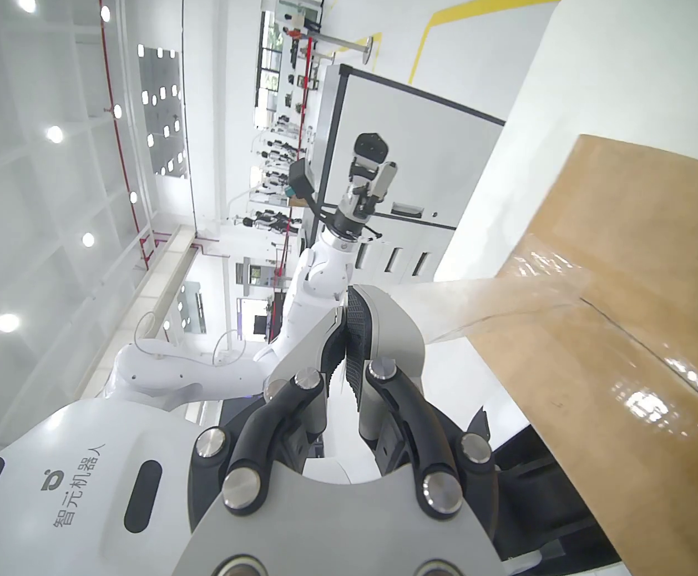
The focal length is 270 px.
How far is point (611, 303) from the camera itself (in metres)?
0.205

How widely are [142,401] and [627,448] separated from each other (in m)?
0.580

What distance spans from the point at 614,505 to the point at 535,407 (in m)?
0.087

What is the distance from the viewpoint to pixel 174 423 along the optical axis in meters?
0.331

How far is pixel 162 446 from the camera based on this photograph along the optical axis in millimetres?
292

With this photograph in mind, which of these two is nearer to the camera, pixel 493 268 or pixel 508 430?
pixel 493 268

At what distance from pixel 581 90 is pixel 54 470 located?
810 mm

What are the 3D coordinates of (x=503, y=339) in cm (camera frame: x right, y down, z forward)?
(16.7, 6.0, 29.4)

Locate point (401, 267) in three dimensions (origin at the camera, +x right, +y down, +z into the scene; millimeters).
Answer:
(215, -62, 1120)

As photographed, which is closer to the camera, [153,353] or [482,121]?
[153,353]

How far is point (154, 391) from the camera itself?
42.5 cm

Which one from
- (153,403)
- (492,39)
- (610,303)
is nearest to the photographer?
(610,303)

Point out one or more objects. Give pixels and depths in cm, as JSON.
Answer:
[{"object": "cardboard box", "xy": [633, 245], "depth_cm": 19.5}]

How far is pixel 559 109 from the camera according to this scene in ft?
1.426

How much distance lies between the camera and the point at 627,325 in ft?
0.631

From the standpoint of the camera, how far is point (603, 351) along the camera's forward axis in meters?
0.201

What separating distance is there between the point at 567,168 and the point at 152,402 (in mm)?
632

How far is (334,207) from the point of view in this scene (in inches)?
36.37
